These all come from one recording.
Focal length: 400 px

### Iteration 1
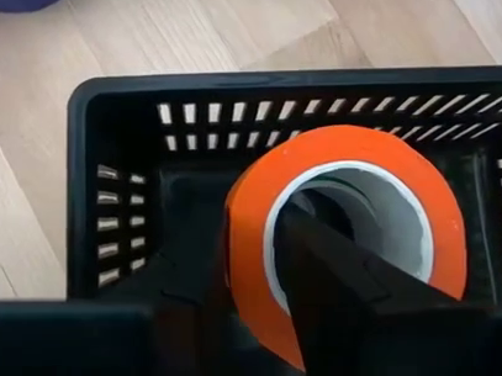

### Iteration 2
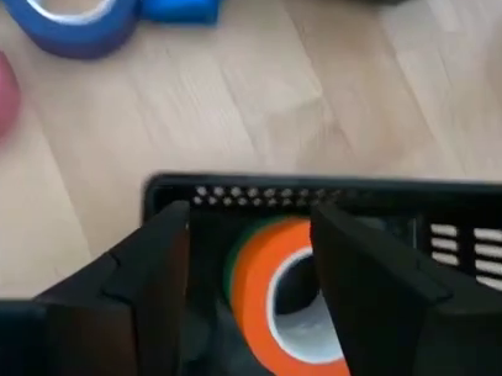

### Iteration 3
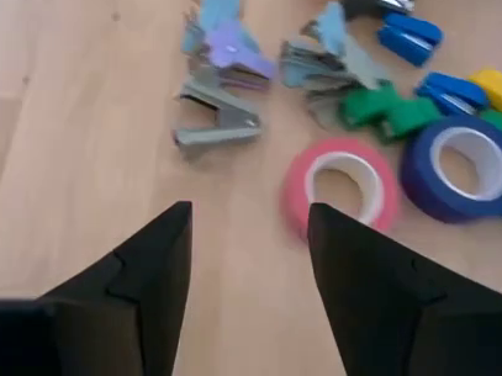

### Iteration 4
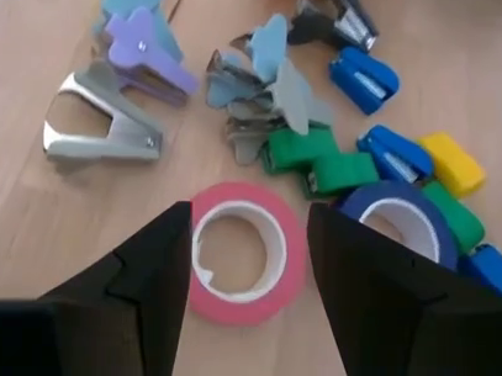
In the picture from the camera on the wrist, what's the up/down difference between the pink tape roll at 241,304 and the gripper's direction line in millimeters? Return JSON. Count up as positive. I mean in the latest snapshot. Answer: {"up_mm": -61}
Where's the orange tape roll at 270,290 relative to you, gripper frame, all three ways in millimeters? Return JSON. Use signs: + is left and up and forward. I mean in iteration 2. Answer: {"left_mm": -8, "up_mm": -39, "forward_mm": 19}
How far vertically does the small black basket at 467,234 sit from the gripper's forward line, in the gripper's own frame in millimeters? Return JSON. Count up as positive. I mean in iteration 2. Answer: {"up_mm": -43}
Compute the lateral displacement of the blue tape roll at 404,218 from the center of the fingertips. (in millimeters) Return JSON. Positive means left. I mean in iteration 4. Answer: {"left_mm": -83}
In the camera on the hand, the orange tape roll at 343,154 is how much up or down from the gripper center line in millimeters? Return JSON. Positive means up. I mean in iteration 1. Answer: {"up_mm": 23}
